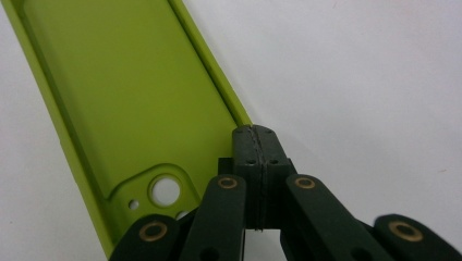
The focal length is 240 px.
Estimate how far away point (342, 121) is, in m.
0.134
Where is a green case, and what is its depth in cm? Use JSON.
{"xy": [146, 111], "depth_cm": 10.2}
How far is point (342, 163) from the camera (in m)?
0.127
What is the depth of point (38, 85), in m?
0.112
